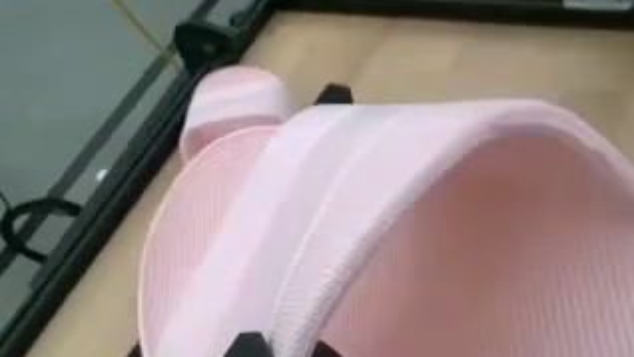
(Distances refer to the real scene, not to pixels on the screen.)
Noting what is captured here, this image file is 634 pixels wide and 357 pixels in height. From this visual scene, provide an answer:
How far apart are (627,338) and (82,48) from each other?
8.529 ft

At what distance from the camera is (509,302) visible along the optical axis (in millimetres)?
144

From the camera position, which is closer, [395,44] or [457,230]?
[457,230]

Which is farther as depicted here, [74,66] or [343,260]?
[74,66]

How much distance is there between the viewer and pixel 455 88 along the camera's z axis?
1.860 ft

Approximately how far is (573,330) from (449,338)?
0.080 feet

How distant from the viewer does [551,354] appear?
0.137 m

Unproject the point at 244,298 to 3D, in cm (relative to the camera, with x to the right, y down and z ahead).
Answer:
(-1.2, 2.0, 10.8)

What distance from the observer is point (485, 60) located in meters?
0.583

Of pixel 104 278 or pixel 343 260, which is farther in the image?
pixel 104 278

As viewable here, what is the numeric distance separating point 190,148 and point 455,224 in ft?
1.290

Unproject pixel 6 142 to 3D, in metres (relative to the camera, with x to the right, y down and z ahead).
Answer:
(-1.096, -0.132, 2.185)

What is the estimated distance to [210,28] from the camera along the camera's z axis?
2.162 feet

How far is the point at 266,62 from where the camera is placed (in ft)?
2.149

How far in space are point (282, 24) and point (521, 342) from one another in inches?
23.25

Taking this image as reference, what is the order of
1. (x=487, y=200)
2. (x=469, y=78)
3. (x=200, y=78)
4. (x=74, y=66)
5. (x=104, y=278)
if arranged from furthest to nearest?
1. (x=74, y=66)
2. (x=200, y=78)
3. (x=469, y=78)
4. (x=104, y=278)
5. (x=487, y=200)

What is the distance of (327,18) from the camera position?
0.680m

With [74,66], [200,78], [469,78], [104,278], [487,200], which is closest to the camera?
[487,200]

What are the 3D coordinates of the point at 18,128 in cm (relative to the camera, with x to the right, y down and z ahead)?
(-106.7, -18.4, 222.4)

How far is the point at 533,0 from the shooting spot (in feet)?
1.951

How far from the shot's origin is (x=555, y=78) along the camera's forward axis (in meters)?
0.549

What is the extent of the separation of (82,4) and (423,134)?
2.906 metres

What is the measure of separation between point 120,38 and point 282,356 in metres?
2.543
